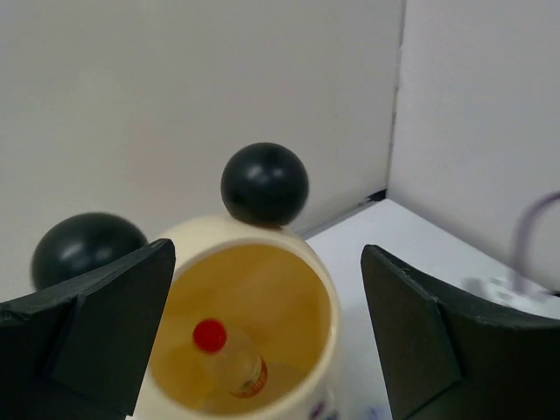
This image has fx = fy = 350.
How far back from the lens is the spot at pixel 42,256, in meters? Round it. approx. 0.21 meters
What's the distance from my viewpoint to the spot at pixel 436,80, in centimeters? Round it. approx. 65 centimeters
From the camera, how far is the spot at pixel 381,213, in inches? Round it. approx. 32 inches
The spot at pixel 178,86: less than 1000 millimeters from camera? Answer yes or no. yes
